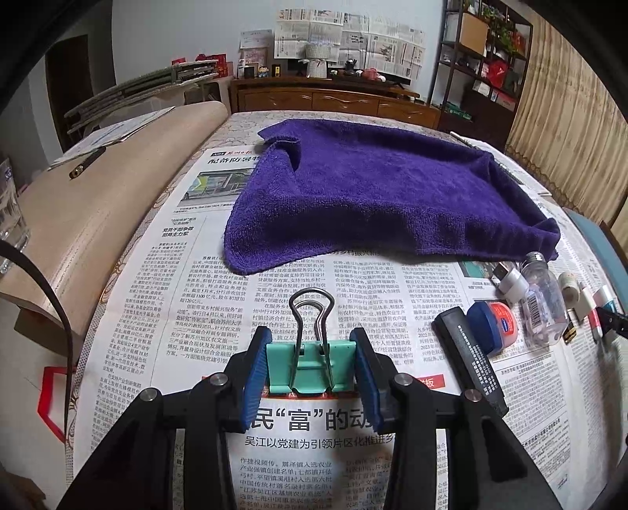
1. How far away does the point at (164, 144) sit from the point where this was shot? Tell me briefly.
Along the camera's viewing axis, the point at (164, 144) is 231 mm out.
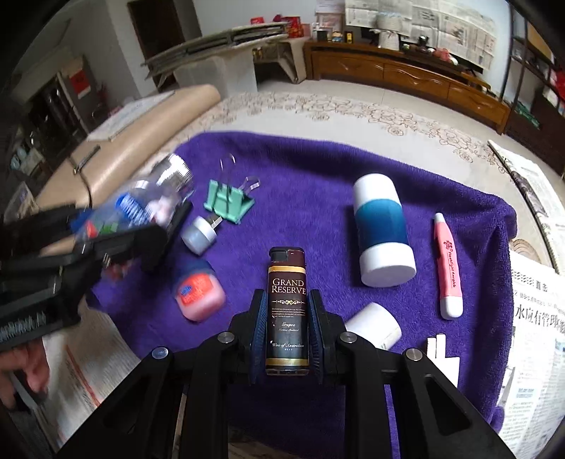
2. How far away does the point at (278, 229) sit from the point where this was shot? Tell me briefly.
Along the camera's viewing axis, the point at (278, 229) is 171 mm out.
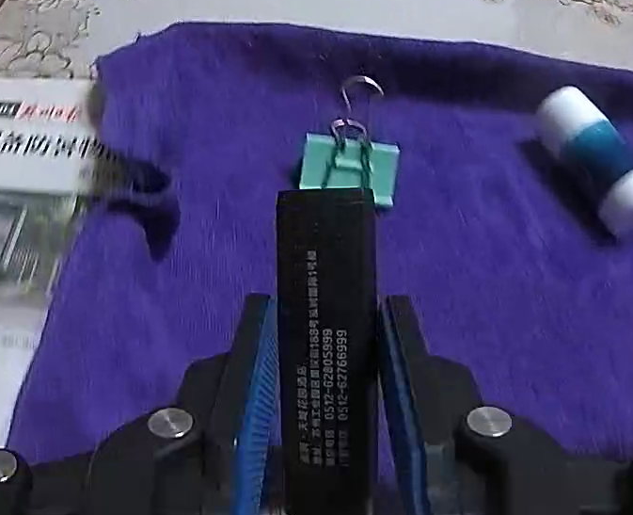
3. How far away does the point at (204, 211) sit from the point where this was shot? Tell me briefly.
Along the camera's viewing axis, the point at (204, 211) is 242 mm out.
